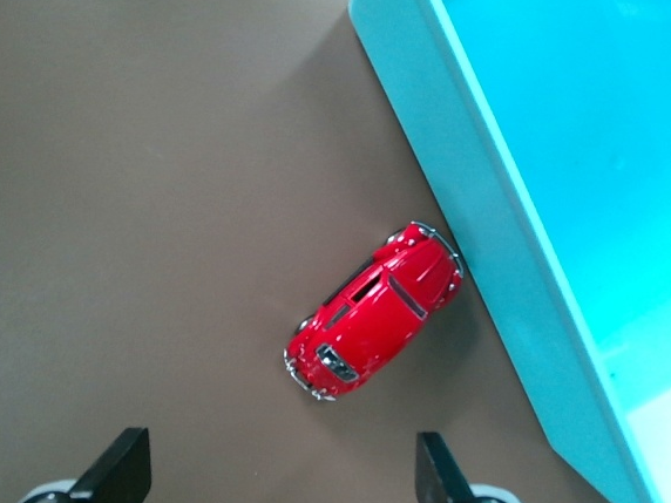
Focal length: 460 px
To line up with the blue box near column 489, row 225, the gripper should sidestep right.
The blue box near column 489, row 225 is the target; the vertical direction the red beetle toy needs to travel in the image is up.
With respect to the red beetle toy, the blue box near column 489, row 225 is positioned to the right in the frame.
